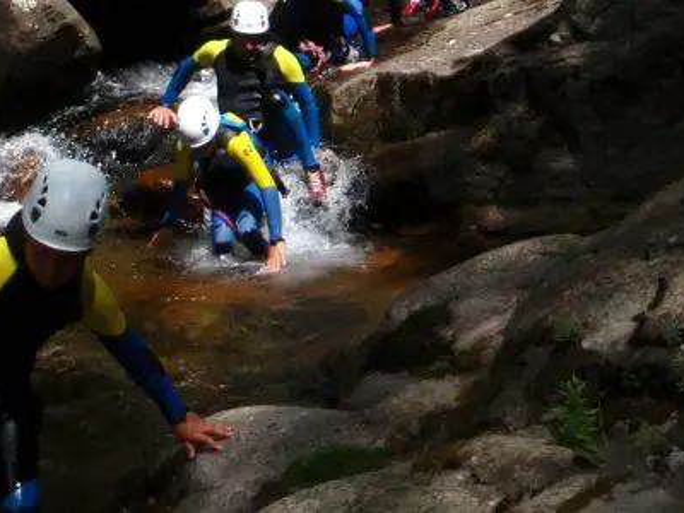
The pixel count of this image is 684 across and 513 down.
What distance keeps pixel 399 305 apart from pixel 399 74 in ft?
15.4

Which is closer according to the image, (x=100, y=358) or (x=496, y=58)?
(x=100, y=358)

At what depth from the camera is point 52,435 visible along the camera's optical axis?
635 cm

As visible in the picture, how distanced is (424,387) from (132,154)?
7.04 meters

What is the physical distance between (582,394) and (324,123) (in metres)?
7.05

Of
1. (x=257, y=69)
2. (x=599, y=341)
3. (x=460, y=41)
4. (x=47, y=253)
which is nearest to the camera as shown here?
(x=47, y=253)

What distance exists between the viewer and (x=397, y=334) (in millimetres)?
5926

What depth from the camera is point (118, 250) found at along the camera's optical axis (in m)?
9.61

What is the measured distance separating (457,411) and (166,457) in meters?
1.15

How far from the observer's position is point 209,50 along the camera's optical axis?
953cm

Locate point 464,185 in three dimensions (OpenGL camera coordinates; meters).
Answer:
(0.95, 0.55, -9.75)

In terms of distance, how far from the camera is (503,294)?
586cm

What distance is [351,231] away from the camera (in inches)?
394

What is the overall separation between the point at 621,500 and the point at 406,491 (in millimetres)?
681

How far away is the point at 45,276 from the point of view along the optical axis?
3752 mm

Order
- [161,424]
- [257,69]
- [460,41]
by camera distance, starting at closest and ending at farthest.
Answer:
[161,424], [257,69], [460,41]

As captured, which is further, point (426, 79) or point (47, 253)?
point (426, 79)

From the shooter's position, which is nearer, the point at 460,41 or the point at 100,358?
the point at 100,358

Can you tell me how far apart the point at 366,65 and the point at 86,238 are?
8.28 m

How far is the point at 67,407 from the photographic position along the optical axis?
6624mm

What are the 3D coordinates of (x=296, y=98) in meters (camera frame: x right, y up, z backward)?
(-0.34, 1.19, -9.50)

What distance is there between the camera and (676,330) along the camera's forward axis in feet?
13.7

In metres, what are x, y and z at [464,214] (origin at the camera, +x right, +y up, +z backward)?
(0.95, 0.32, -9.66)
